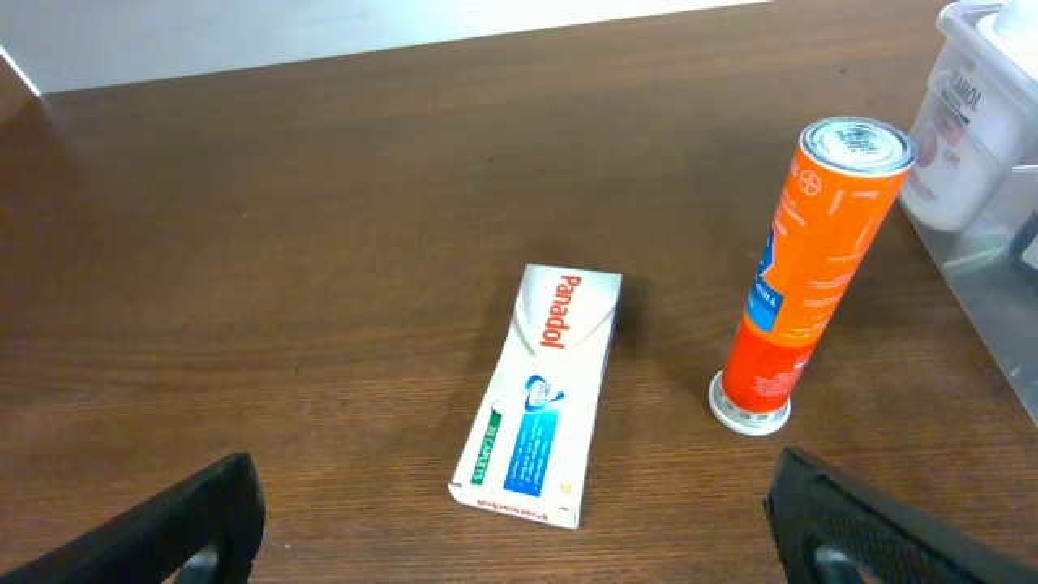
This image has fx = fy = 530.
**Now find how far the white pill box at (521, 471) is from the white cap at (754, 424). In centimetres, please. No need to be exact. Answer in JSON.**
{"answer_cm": 10}

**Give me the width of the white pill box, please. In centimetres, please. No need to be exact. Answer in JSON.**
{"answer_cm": 5}

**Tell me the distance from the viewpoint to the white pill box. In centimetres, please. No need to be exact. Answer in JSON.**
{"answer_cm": 20}

